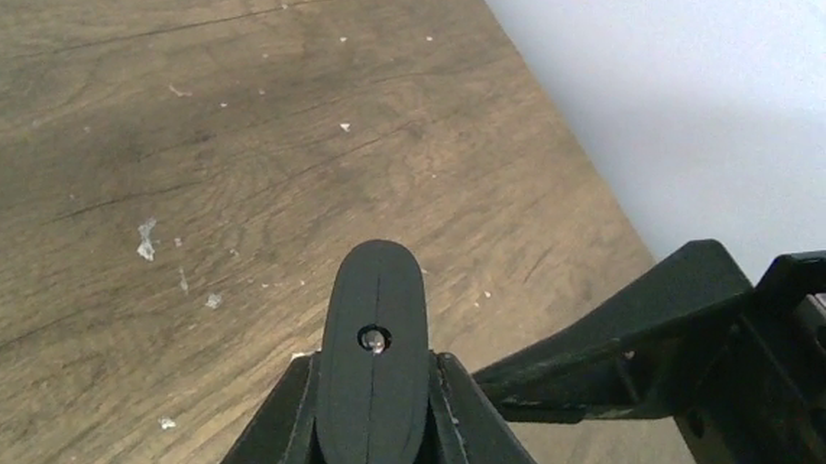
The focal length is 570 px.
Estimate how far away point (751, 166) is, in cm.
59.6
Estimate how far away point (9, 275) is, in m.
0.244
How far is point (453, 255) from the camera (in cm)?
43.0
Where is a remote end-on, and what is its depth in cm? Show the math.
Pixel: (373, 359)
Edges: (320, 363), (427, 369)
Apparent size = √((427 − 320)² + (369 − 363)²) = 107 px
Physical size ≈ 1.4 cm
Depth = focal length × physical size / apparent size = 570 × 1.4 / 107 = 7.5 cm
